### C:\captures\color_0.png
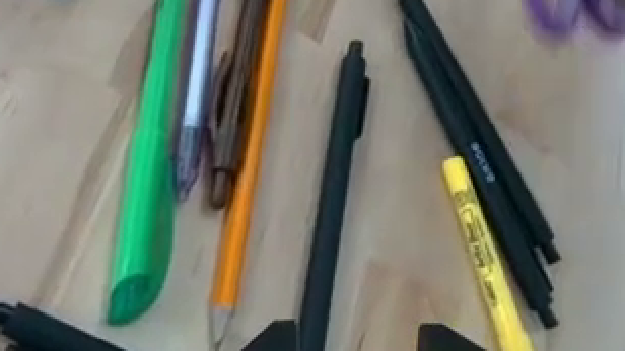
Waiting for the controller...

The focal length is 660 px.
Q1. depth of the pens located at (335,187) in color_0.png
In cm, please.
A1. 26.8

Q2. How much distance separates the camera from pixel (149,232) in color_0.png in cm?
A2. 22.8

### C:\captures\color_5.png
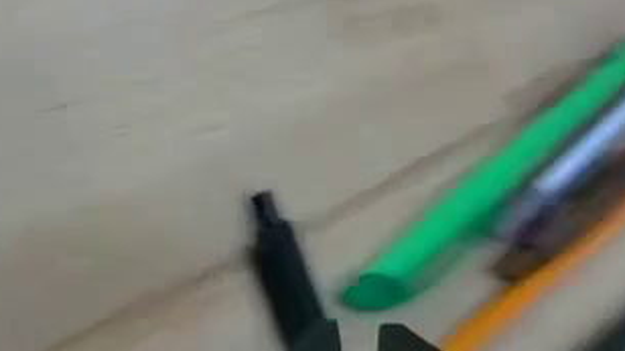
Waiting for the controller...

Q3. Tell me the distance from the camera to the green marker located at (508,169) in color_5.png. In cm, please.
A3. 21.8

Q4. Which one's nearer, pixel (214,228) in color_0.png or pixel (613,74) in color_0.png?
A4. pixel (214,228) in color_0.png

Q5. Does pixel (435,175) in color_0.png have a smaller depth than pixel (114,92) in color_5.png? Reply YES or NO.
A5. NO.

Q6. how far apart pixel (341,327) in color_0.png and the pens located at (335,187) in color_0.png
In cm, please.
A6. 5.6

